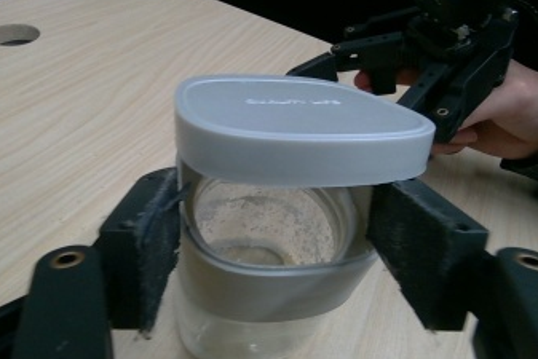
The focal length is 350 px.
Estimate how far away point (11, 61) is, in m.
0.324
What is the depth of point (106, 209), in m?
0.226
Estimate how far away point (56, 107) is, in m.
0.287
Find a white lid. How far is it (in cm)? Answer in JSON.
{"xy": [284, 131], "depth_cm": 7.4}
